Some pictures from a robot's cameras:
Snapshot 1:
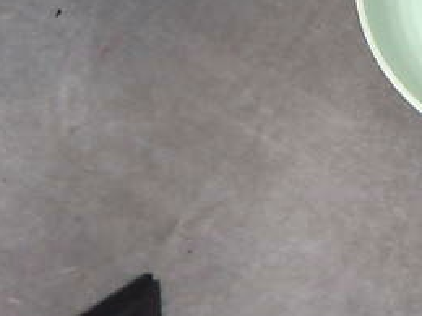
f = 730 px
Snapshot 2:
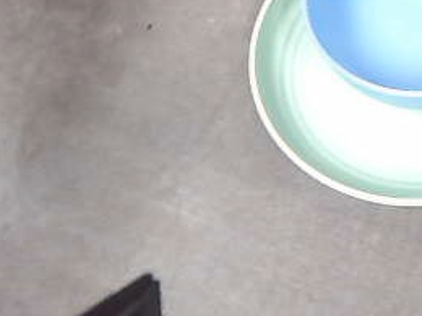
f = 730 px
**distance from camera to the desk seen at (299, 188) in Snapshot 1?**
about 34.3 cm

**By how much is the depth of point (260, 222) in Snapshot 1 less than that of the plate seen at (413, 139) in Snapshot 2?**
6.4 cm

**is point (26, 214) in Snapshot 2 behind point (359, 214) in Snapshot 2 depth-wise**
yes

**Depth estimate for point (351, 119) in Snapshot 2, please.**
about 42.8 cm

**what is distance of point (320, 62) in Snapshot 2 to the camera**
about 45.1 cm

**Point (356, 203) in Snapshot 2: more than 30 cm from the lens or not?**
yes

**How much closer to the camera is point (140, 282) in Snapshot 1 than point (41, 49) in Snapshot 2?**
39.8 cm

